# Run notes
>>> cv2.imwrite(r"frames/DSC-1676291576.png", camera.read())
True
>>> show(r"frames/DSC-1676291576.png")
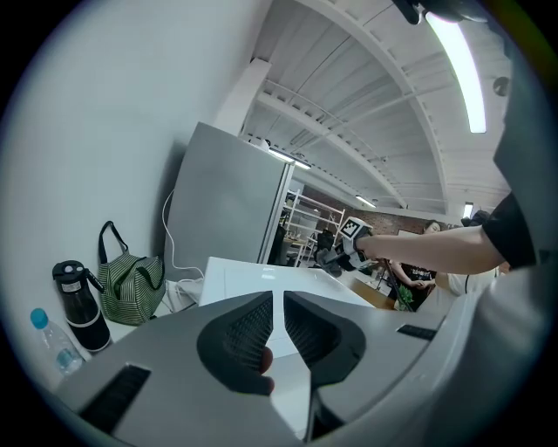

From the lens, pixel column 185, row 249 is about 21 inches away.
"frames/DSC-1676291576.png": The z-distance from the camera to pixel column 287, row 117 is 64 inches.
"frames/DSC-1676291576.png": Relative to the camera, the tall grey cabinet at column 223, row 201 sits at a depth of 24 inches.
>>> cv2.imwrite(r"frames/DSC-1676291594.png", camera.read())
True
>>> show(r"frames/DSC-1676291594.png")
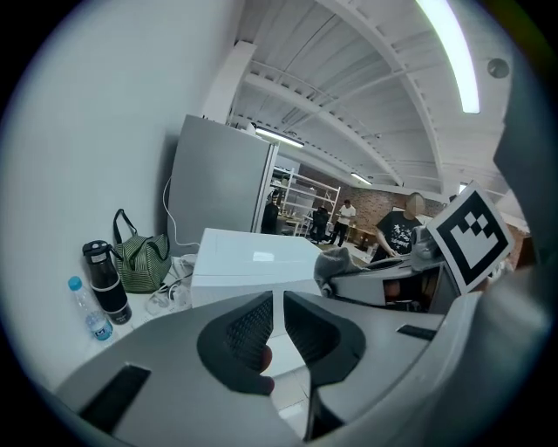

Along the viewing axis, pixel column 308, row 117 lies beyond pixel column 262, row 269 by 62 inches.
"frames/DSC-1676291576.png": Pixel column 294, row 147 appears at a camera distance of 104 inches.
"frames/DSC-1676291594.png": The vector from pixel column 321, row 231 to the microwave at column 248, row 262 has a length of 123 inches.
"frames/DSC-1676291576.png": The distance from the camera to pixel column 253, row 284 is 11 inches.
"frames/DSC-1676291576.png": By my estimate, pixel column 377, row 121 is 50 inches from the camera.
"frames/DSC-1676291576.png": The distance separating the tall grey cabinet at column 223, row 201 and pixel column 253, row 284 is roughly 18 inches.
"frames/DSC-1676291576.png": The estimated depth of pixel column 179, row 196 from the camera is 19 inches.
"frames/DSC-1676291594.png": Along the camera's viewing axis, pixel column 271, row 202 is 72 inches out.
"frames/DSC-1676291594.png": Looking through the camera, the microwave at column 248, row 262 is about 12 inches away.
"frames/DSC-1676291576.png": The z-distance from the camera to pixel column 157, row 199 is 20 inches.
